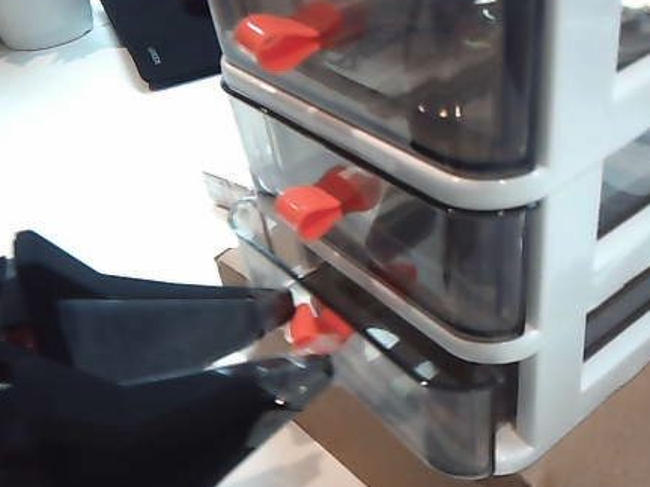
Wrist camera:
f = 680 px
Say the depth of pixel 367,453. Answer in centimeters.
29.0 centimeters.

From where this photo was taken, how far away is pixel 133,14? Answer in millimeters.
898 millimeters.

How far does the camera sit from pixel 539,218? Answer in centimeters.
15.3 centimeters.

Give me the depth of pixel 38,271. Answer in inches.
8.0 inches.

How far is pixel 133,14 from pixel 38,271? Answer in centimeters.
77.3 centimeters.

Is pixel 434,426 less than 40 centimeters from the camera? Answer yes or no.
Yes.

